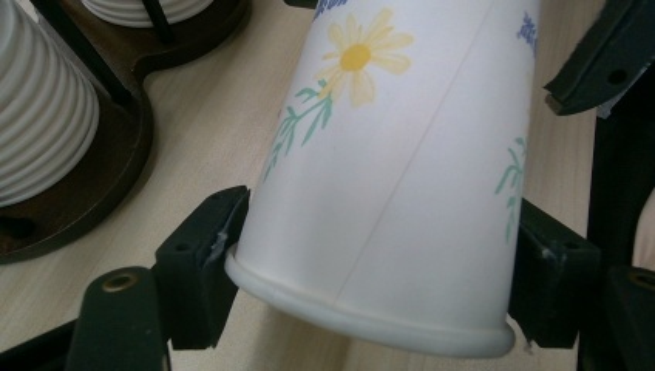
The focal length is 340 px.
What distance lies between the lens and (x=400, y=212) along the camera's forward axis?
0.165 feet

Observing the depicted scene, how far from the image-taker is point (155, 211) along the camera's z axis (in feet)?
0.468

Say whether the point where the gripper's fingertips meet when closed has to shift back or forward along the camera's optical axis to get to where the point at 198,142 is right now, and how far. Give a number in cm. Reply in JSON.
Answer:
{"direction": "forward", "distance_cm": 4.3}

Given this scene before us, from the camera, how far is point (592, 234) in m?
0.191

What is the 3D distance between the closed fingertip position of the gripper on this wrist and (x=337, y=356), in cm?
5.9

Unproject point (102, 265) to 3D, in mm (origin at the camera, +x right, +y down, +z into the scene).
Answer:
(-90, 32, 133)

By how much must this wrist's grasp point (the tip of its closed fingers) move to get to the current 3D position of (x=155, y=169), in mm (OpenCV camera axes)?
(-87, -15, 36)

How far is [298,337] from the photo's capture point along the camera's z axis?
128mm

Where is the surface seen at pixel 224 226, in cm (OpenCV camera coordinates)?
(-2.3, 0.9, 7.4)

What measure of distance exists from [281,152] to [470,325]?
41 millimetres

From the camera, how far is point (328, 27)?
0.202ft

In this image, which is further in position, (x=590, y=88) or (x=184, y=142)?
(x=184, y=142)

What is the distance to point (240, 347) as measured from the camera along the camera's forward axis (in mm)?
125

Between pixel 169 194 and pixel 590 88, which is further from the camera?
pixel 169 194

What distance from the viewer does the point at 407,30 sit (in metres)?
0.055

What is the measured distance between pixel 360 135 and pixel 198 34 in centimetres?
15.0

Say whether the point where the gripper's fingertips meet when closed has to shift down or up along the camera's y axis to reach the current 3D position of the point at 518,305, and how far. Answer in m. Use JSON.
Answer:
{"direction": "down", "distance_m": 0.018}

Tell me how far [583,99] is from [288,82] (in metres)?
0.131

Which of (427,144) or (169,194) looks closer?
(427,144)

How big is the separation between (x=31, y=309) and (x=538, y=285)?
6.52 inches

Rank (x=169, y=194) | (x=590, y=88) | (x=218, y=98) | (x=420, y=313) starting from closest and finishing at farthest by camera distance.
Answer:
(x=420, y=313) → (x=590, y=88) → (x=169, y=194) → (x=218, y=98)

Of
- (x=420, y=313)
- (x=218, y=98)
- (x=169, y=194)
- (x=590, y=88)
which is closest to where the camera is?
(x=420, y=313)

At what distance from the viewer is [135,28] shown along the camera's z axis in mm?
164

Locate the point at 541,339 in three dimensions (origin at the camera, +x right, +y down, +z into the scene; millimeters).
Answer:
(42, 30, 65)

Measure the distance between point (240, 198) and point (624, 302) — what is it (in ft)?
0.252

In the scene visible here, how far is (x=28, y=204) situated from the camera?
128 mm
